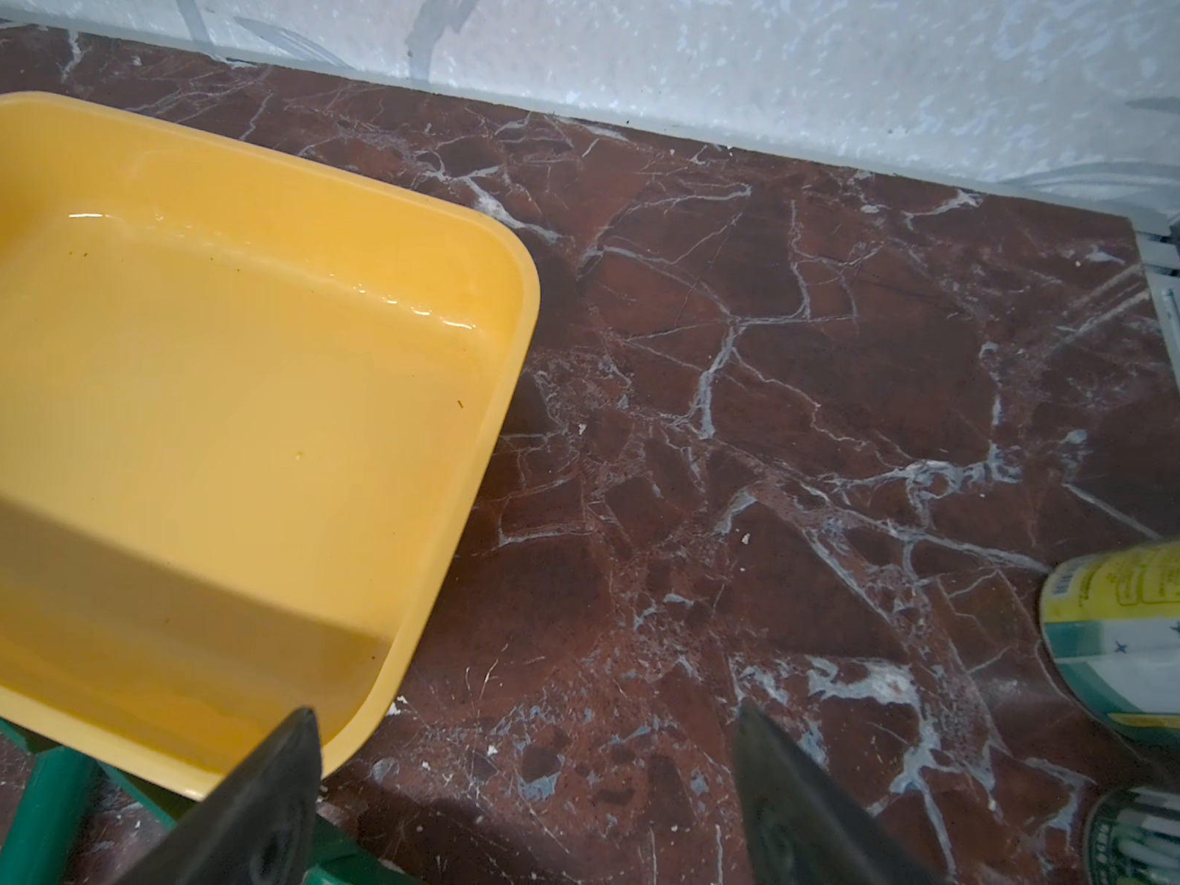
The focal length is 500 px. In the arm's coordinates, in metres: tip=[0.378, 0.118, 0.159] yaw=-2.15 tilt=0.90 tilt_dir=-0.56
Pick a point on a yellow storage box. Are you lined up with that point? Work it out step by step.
Yellow storage box: pixel (137, 385)
Spot straight below the gripper: (530, 709)
Error right in the picture ≈ -0.229 m
Error up in the picture ≈ 0.156 m
Picture right, in the arm's axes = (cos(yaw), sin(yaw)) = (cos(-2.15), sin(-2.15)) = (-0.547, -0.837)
Picture up, in the arm's axes = (-sin(yaw), cos(yaw)) = (0.837, -0.547)
Move = error right · picture right + error up · picture up = -0.229 · (-0.547, -0.837) + 0.156 · (0.837, -0.547) = (0.256, 0.106) m
New position = tip + move = (0.378, 0.118) + (0.256, 0.106) = (0.634, 0.224) m
Length of the move = √(0.256² + 0.106²) = 0.277 m
Lined up (within 0.02 m)? 0.277 ≥ 0.02, so no
